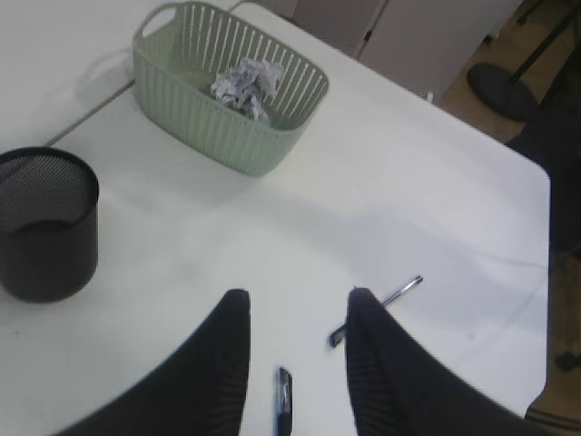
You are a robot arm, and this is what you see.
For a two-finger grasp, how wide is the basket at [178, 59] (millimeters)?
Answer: To fit around the basket at [178, 59], the fingers should spread 206 millimeters.
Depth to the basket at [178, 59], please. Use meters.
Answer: Along the camera's viewing axis, the basket at [178, 59] is 0.58 meters out.
